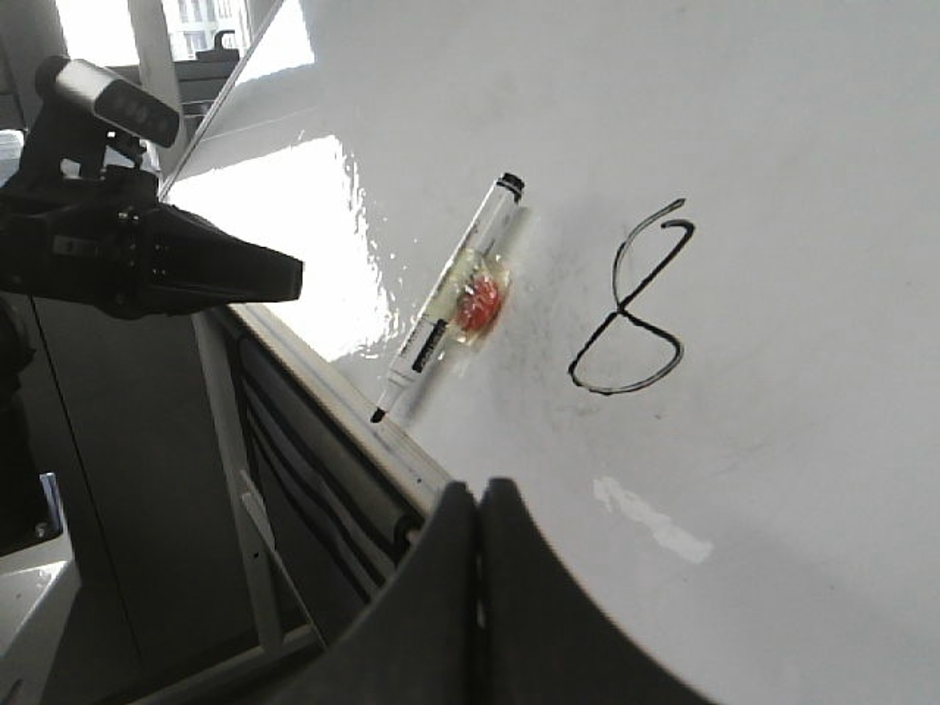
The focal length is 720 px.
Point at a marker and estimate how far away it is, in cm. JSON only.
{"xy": [491, 221], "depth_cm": 35.4}
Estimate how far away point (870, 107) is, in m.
0.260
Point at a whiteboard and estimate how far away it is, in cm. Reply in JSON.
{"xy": [739, 505], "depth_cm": 23.4}
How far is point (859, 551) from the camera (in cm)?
20.5
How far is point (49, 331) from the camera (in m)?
0.926
